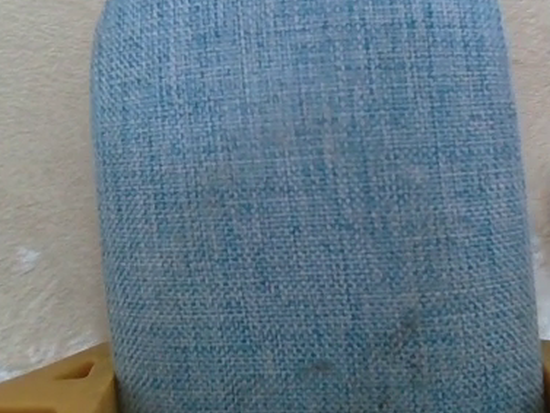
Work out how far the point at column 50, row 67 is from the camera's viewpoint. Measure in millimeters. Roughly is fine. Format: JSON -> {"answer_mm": 106}
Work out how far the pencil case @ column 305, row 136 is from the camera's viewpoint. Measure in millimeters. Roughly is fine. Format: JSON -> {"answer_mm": 72}
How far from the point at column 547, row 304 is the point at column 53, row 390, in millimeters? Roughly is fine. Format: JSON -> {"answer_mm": 87}
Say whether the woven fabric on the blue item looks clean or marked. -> The fabric looks marked, with a few darker smudges on it.
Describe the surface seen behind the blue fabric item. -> It is a pale beige surface with some whitish patches.
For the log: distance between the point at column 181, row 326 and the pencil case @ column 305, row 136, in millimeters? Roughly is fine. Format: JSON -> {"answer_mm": 29}
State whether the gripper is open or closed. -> It is open.
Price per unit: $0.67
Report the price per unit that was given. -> $0.67 per unit
